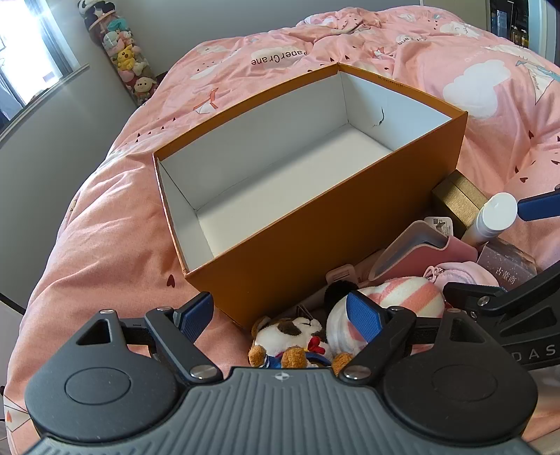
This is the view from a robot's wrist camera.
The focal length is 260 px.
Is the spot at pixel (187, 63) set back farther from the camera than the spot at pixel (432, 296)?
yes
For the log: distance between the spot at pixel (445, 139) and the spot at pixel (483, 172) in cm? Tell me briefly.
roughly 15.3 centimeters
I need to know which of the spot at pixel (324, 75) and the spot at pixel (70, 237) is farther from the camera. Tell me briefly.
The spot at pixel (324, 75) lies farther out.
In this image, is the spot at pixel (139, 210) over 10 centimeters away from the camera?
yes
